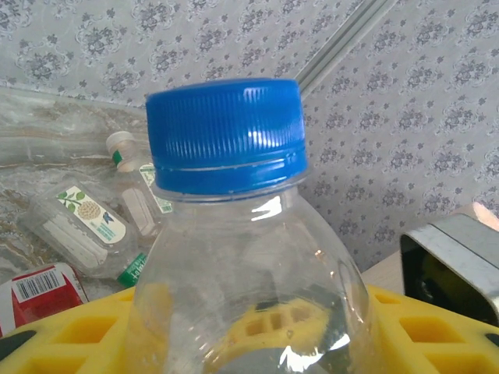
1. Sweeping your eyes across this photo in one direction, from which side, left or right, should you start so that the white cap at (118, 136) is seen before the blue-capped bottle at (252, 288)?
left
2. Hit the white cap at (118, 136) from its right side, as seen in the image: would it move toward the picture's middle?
no
